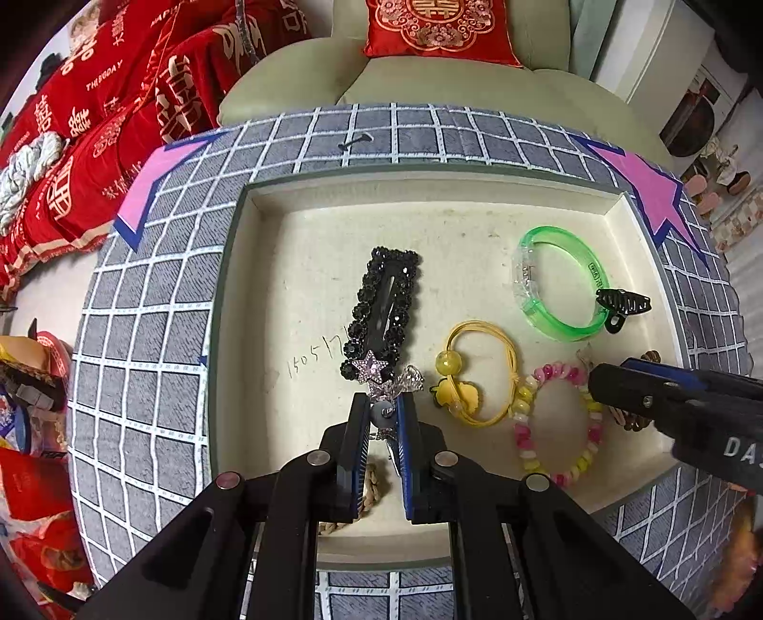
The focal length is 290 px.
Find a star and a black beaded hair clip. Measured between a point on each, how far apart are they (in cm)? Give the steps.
Star: pixel (369, 366), depth ≈ 14.3 cm
Black beaded hair clip: pixel (377, 330), depth ≈ 15.2 cm
Difference in the image plane ≈ 1.8 cm
Depth difference = 15.2 − 14.3 = 0.9 cm
Straight-line distance = √(difference in the image plane² + depth difference²) = √(1.8² + 0.9²) = 2.0 cm
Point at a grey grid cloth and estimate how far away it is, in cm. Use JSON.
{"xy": [133, 291], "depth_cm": 17.6}
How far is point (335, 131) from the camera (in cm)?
22.7
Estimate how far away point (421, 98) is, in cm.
40.0
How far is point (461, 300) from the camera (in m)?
0.167
